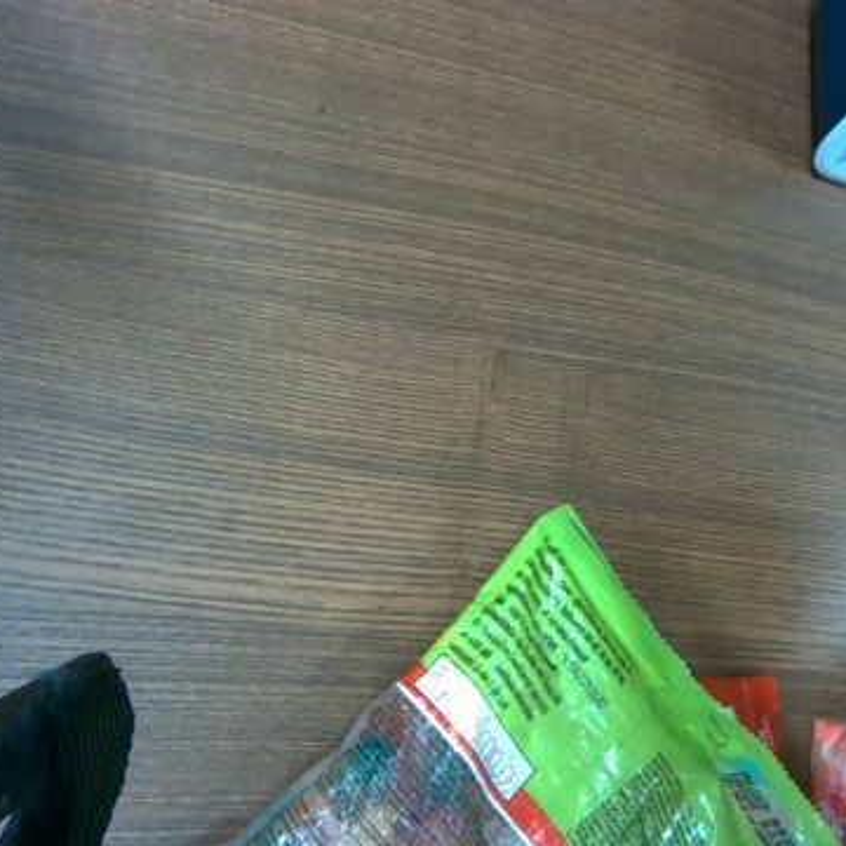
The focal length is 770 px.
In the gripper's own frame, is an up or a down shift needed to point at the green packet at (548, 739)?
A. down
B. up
A
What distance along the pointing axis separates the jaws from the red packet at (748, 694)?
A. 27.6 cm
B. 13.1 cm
B
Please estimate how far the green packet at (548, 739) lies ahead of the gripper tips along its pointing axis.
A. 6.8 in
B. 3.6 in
B
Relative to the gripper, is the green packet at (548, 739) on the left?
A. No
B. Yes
A
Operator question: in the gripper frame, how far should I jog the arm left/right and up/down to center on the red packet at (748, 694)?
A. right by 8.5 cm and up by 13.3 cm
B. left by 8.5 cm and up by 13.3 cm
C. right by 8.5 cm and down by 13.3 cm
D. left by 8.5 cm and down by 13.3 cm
C
